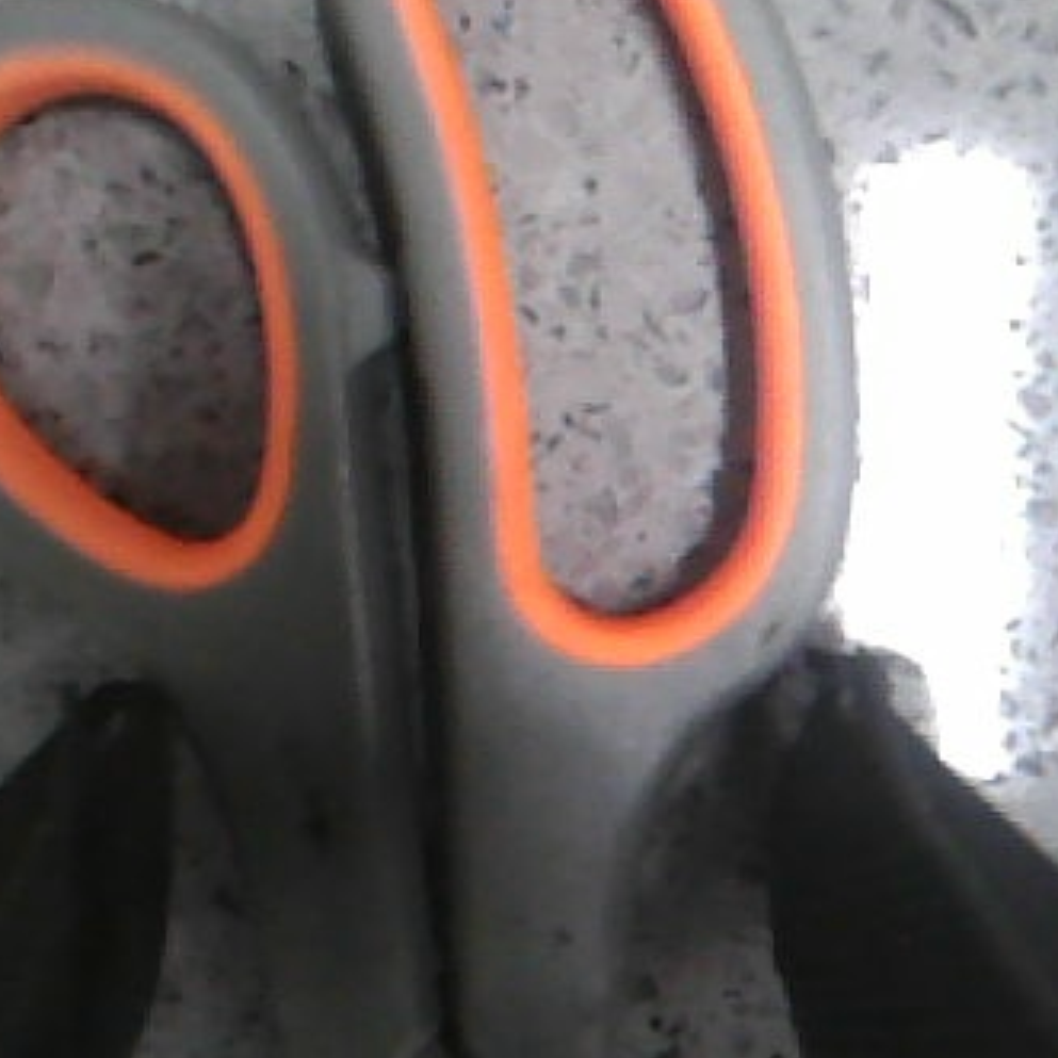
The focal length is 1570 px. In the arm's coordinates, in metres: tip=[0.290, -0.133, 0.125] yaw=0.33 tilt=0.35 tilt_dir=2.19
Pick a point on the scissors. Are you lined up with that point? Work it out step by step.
Scissors: at (442, 739)
Spot straight below the gripper: (487, 794)
Offset right in the picture ≈ -0.004 m
Offset up in the picture ≈ 0.004 m
Picture right, in the arm's axes = (cos(yaw), sin(yaw)) = (cos(0.33), sin(0.33)) = (0.946, 0.324)
Picture up, in the arm's axes = (-sin(yaw), cos(yaw)) = (-0.324, 0.946)
Move = offset right * picture right + offset up * picture up = -0.004 * (0.946, 0.324) + 0.004 * (-0.324, 0.946) = (-0.005, 0.002) m
New position = tip + move = (0.290, -0.133) + (-0.005, 0.002) = (0.285, -0.131) m
Length of the move = sqrt((-0.005)^2 + 0.002^2) = 0.005 m
Lined up (within 0.02 m)? 0.005 < 0.02, so yes
